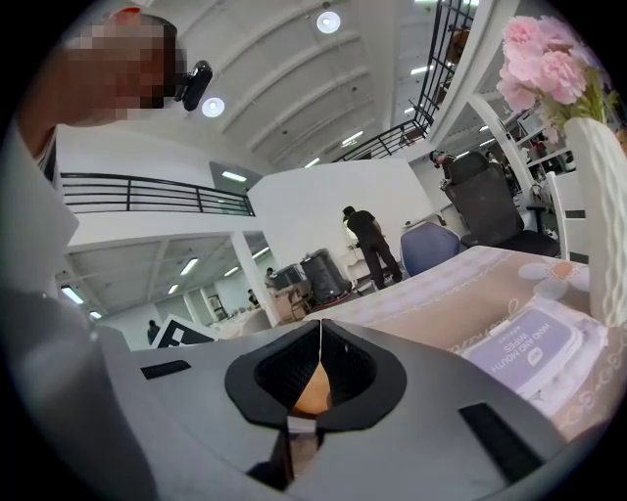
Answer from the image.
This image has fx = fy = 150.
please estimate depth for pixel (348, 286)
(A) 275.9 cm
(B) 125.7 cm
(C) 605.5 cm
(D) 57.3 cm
A
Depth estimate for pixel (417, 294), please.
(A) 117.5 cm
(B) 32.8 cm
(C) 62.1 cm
B
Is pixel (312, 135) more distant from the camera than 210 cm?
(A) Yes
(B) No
A
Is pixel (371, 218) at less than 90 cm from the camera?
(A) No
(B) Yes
A
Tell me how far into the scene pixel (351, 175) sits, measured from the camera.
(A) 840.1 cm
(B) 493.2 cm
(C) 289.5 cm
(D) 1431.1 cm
C
